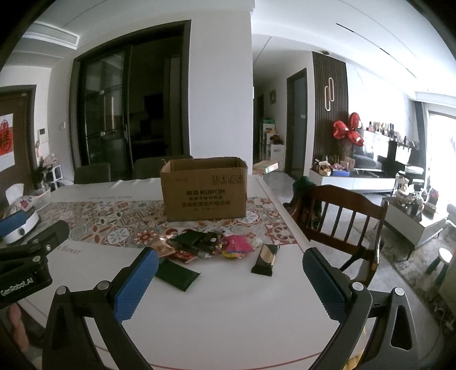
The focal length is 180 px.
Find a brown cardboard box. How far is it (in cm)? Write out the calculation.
Pixel: (206, 188)
Endpoints: (162, 191), (246, 186)
Span in pixels = sqrt((246 - 162)**2 + (191 - 186)**2) = 84 px
Physical span ~ 22.7 cm
Depth = focal length * physical span / span in pixels = 180 * 22.7 / 84 = 48.6 cm
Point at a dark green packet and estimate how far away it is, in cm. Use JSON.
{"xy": [171, 273], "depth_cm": 30.0}
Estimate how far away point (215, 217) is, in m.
0.501
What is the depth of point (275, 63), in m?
2.720
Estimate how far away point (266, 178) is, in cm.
335.5
